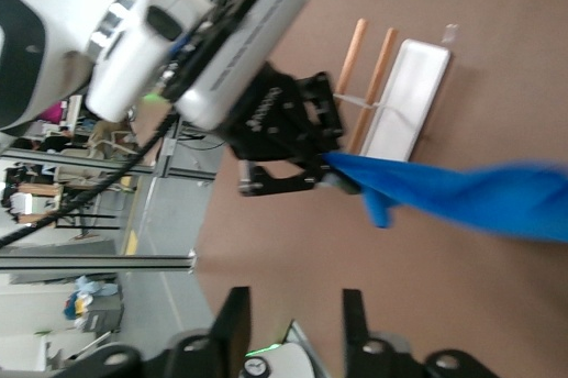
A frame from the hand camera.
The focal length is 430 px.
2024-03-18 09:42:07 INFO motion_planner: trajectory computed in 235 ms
Give the horizontal offset in the image from the fingertips to the towel at (x=499, y=203). I need it in metres. Answer: right by 0.154
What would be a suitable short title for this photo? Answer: Robot gripper holding blue cloth
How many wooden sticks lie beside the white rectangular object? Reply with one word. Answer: Two
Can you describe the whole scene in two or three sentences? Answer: A robot arm with a black gripper holds a blue cloth over a brown surface, where a white rectangular object and wooden sticks lie. Another pair of dark gripper fingers shows at the bottom edge. A cluttered room with a grey floor and metal rails is visible on the left.
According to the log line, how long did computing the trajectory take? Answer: 235 ms
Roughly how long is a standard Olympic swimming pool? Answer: An Olympic swimming pool is 50 metres long.
How far forward along the gripper's axis does the towel at (x=499, y=203) sit relative to the gripper's fingertips? I need it in metres. Answer: 0.180
